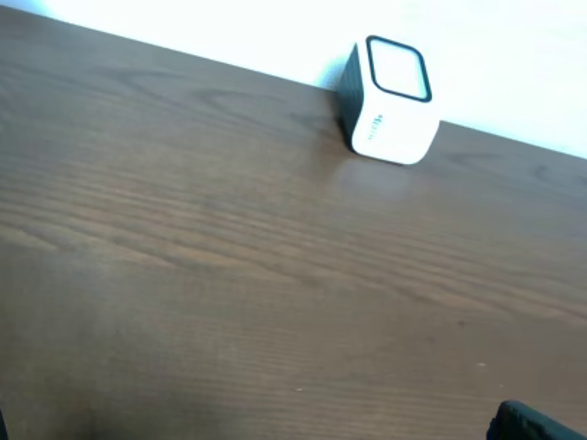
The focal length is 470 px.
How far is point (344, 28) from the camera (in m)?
0.543
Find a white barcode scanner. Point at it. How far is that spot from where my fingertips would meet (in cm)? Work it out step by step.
Where the fingertips would meet: pixel (254, 429), depth ≈ 9.5 cm
White barcode scanner: pixel (386, 89), depth ≈ 46.4 cm
Ahead = object depth - fingertip depth = 46.4 - 9.5 = 36.9 cm
Right of the fingertips ≈ 12.7 cm
Down from the fingertips ≈ -20.5 cm
Straight-line distance = sqrt(ahead^2 + right^2 + down^2) = sqrt(36.9^2 + 12.7^2 + (-20.5)^2) = 44.1 cm
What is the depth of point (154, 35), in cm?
52.8
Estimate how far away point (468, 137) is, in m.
0.627
